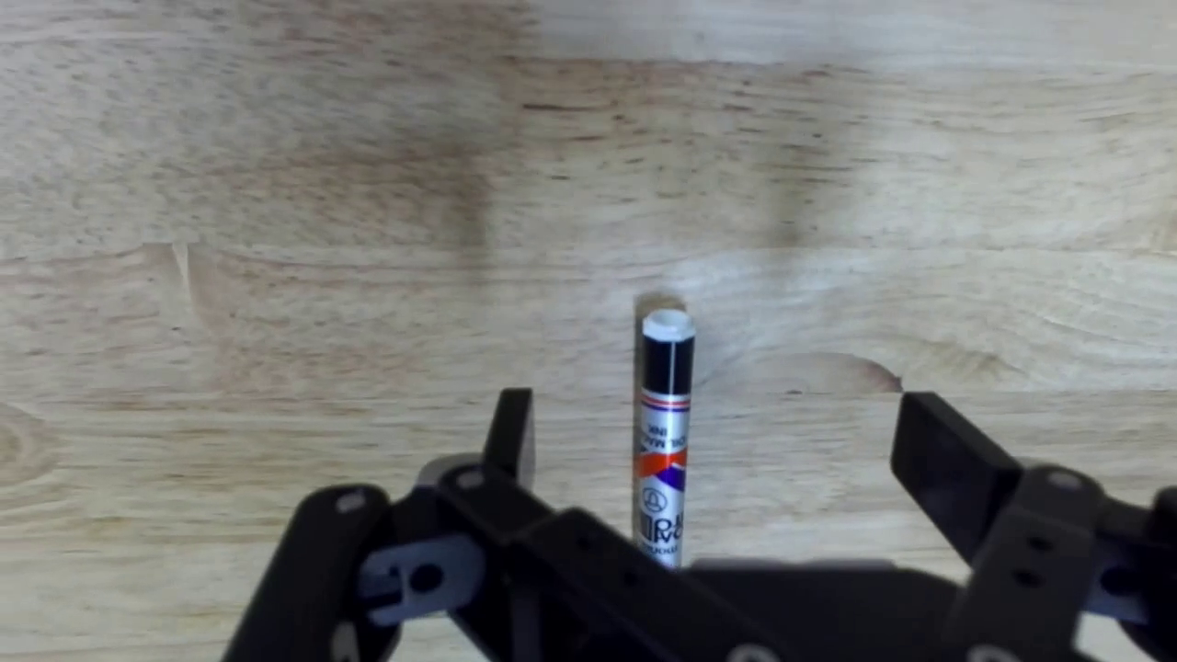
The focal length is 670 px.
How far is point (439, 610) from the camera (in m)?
0.12
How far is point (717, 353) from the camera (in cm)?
21.8
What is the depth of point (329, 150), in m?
0.18
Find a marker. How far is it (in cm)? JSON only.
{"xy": [667, 432], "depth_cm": 21.2}
